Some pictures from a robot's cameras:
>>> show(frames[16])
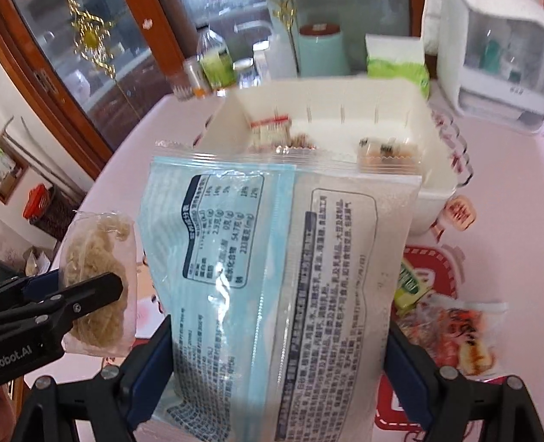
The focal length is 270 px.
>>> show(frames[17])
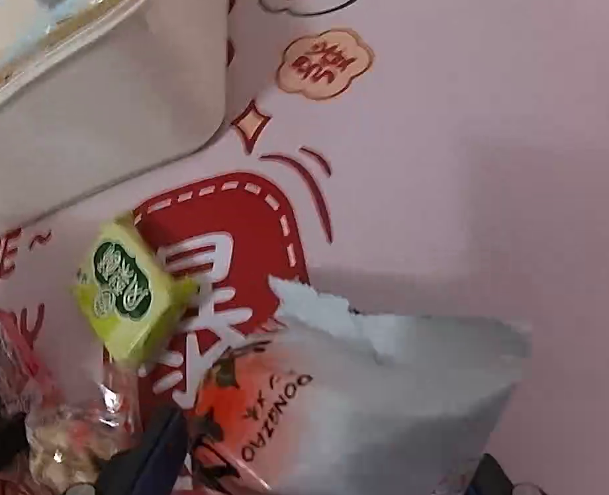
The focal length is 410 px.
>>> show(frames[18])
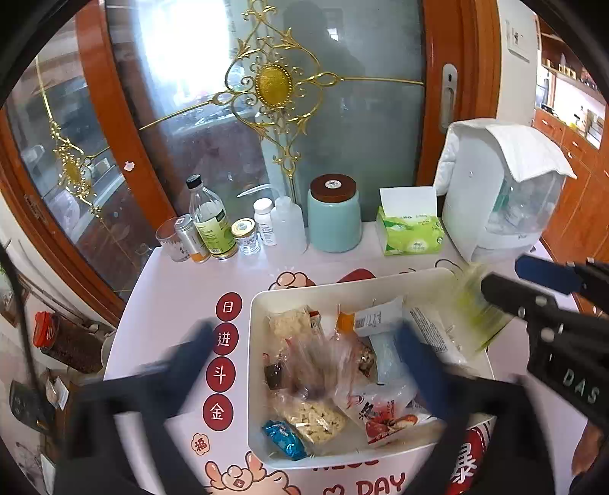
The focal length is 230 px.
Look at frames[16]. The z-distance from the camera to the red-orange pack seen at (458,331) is 6.9 inches.
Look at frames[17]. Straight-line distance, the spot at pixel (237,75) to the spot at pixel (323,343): 6.7 inches.
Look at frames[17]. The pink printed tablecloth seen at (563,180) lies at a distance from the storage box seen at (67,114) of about 7.9 inches.
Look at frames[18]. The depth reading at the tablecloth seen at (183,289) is 18.6 inches.
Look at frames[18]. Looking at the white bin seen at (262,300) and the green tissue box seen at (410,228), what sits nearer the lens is the white bin.
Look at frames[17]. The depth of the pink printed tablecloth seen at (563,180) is 5.4 inches.
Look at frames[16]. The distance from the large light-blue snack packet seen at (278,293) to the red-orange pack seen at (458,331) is 8.0 inches.
